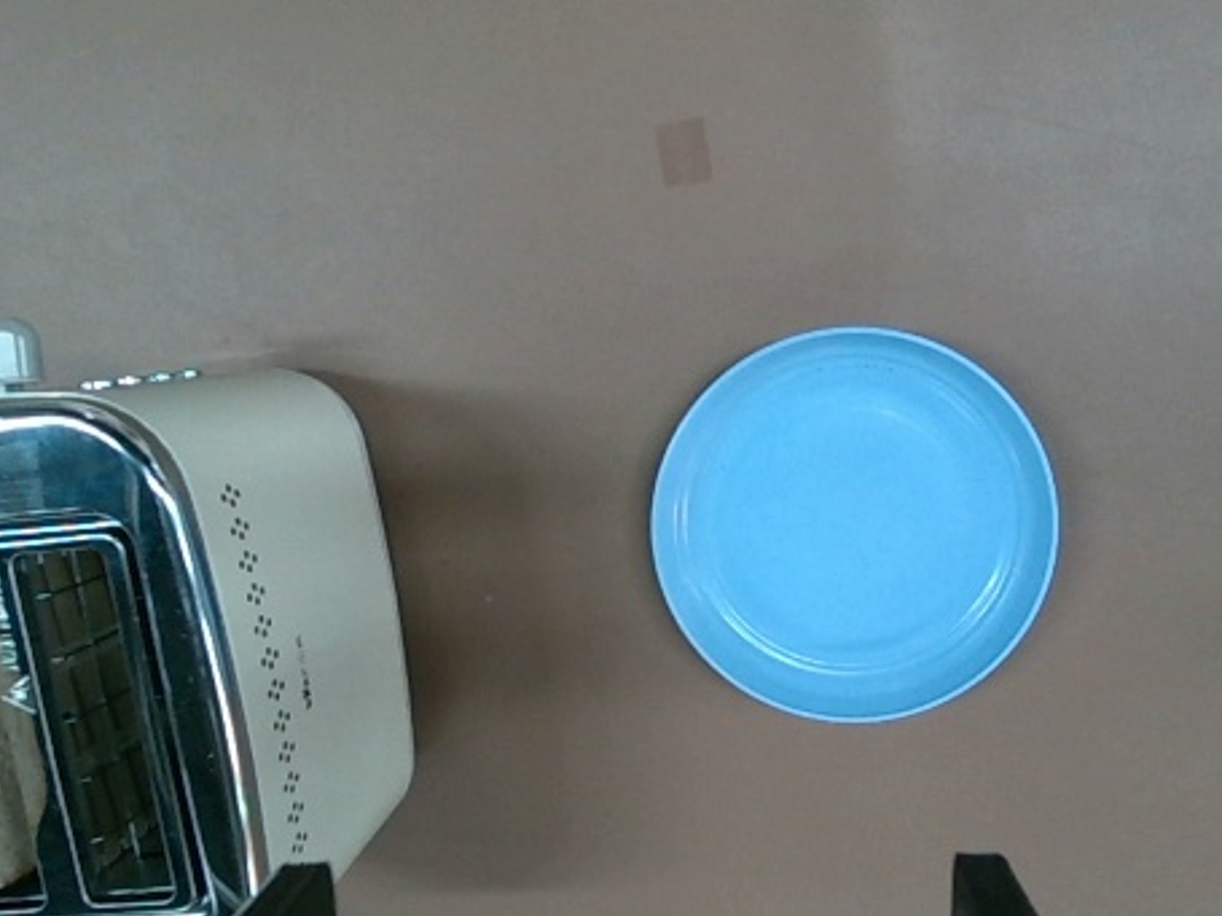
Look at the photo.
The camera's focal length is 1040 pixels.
Operator: How wide is the blue plate near [855, 517] from the gripper's point of view? Use cm. A rough figure will do.
Robot: That'd be about 20 cm.
Operator: What depth does the camera see the toaster near [162, 541] at? Use cm. A rough figure will do.
Robot: I'd estimate 37 cm.
Operator: So how far is the blue plate near [855, 517] from the toaster near [162, 541]? Use cm. A rough figure will do.
Robot: ~31 cm
